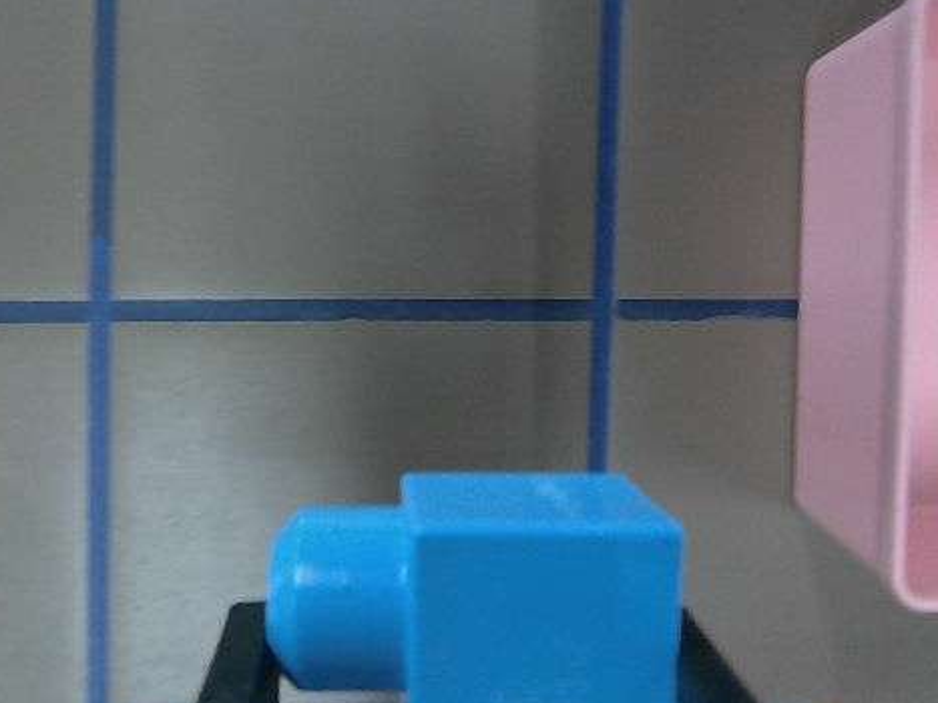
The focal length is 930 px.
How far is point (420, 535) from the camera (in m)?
0.13
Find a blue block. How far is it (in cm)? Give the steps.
Position in the image: (511, 599)
Edges: (270, 629), (677, 629)
Size in pixels = 677 - 270 = 407 px
Actual size ≈ 5.8 cm
Depth = focal length × actual size / size in pixels = 930 × 5.8 / 407 = 13.3 cm
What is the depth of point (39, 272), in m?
0.45
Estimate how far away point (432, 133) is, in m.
0.45
